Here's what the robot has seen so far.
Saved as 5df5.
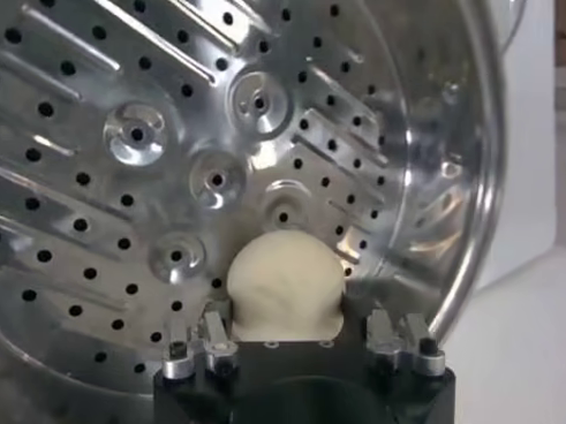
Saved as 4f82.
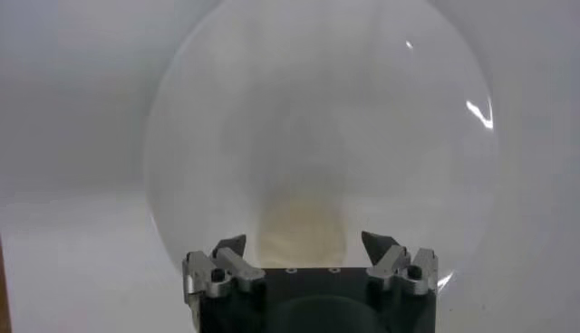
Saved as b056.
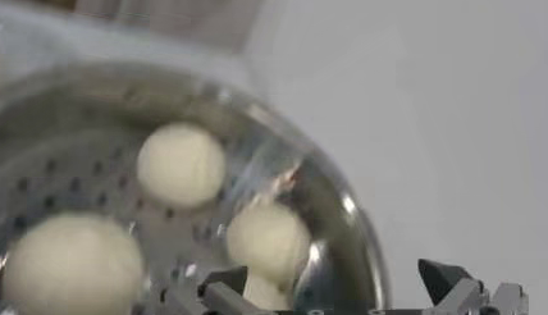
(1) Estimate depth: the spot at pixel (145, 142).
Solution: Somewhere near 0.378 m.
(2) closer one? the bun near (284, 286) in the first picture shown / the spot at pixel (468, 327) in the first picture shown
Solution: It looks like the bun near (284, 286) in the first picture shown is nearer.
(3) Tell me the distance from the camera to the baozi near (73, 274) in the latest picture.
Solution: The depth is 0.259 m.
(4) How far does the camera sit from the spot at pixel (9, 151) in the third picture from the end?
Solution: The spot at pixel (9, 151) in the third picture from the end sits about 0.183 m away.
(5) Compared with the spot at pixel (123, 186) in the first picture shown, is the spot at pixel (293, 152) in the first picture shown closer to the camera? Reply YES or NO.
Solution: NO
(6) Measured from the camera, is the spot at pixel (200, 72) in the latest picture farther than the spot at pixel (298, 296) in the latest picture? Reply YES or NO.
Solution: YES
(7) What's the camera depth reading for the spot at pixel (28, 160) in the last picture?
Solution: 0.328 m or so.
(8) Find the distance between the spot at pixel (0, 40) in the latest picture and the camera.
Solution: Around 0.638 m.
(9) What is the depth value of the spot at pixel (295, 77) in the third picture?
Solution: It's 0.741 m away.
